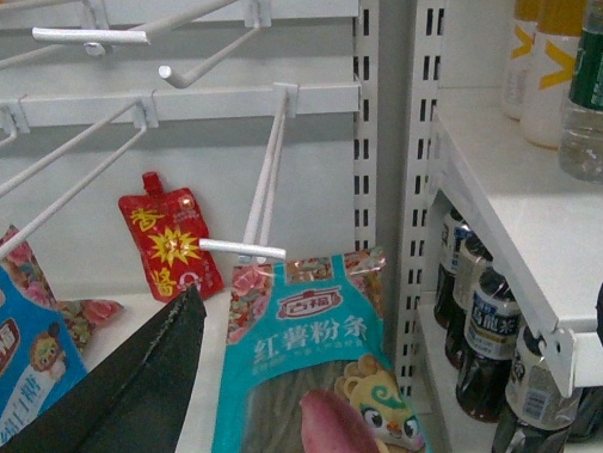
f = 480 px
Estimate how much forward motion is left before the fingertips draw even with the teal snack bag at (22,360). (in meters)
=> 0.171 meters or so.
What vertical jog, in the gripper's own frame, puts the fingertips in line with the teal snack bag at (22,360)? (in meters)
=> It's 0.213 meters down.
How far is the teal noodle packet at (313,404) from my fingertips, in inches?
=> Roughly 14.4 inches.
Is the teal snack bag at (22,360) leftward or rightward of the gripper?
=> The answer is left.
